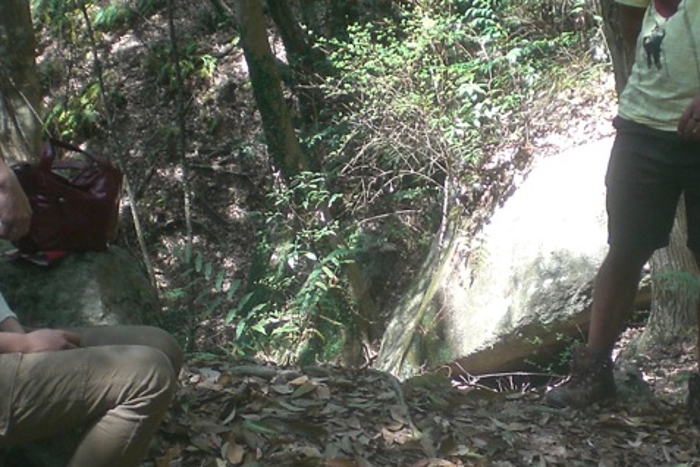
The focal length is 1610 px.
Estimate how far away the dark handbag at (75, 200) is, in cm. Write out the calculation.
Edge pixels: (48, 137), (48, 265)
Actual span ≈ 29.0 cm
Apparent span = 265 - 137 = 128 px
Depth = focal length · actual span / apparent span = 1610 · 29.0 / 128 = 364.8 cm
